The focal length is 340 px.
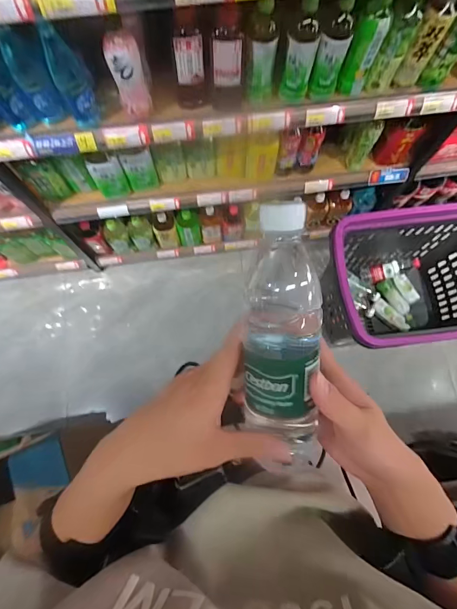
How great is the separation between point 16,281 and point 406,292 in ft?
5.45

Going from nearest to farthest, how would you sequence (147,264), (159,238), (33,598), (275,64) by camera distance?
1. (33,598)
2. (275,64)
3. (159,238)
4. (147,264)

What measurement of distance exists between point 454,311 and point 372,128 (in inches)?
32.18

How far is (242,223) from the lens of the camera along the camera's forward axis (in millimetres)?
1339

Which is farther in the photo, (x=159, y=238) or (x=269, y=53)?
(x=159, y=238)

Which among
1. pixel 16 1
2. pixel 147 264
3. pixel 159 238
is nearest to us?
pixel 16 1

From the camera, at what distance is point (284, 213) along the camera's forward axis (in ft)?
4.34

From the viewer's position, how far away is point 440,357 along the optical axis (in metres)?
1.56

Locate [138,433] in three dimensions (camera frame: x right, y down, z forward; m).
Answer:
(-0.074, 0.106, 0.281)

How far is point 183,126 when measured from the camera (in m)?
0.79

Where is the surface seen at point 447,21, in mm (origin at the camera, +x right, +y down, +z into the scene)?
(427, -551, 671)

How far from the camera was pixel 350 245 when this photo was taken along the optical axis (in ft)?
4.00

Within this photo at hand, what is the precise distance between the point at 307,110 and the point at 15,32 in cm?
59.5

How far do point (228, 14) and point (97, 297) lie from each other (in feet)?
3.88

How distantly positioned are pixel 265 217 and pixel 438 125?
59.8cm

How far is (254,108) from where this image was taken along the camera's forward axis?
31.20 inches

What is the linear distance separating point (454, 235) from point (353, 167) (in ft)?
1.59

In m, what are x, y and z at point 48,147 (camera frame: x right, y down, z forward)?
(-0.407, -0.354, 0.777)

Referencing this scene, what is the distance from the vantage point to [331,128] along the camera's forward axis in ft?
3.53

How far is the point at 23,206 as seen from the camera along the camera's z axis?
39.88 inches

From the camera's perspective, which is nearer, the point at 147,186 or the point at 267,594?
the point at 267,594

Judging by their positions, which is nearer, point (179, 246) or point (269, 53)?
point (269, 53)

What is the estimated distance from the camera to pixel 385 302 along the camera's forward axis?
1.45 m
